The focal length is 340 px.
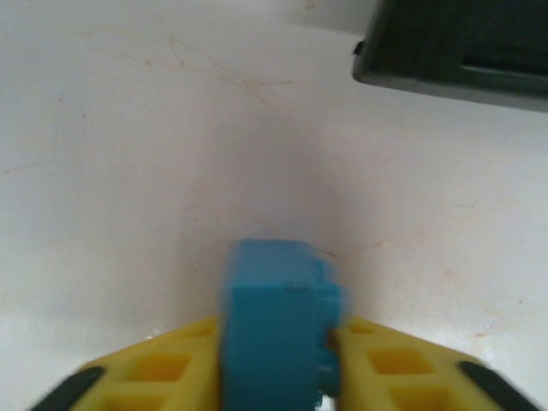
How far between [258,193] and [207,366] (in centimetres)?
4.4

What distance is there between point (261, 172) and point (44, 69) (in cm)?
6.1

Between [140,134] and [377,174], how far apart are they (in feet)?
0.210

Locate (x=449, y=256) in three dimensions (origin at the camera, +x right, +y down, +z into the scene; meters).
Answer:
(0.050, 0.015, 0.095)

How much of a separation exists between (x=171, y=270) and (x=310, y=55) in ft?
0.226

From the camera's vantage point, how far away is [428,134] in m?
0.090

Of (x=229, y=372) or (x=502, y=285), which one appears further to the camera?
(x=502, y=285)

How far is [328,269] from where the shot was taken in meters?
0.093

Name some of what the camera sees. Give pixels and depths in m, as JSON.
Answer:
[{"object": "light blue brick", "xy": [278, 330], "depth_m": 0.067}]

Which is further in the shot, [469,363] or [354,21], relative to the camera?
[354,21]

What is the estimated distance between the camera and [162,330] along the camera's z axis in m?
0.097

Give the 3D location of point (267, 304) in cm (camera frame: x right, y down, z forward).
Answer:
(-0.1, 2.0, 6.7)

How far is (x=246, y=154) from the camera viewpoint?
0.294ft

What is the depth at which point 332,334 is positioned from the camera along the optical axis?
0.079m

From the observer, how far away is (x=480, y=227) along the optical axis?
94 mm

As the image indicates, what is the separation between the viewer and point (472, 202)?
3.66 inches

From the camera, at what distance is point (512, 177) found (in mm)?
92
